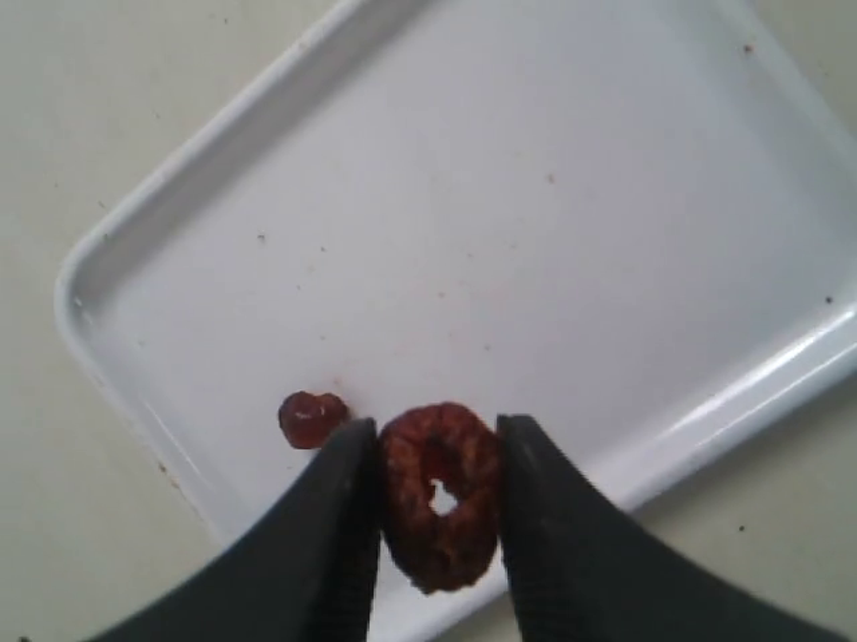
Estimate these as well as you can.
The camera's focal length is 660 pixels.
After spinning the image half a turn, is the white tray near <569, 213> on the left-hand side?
yes
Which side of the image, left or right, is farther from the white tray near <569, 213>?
left
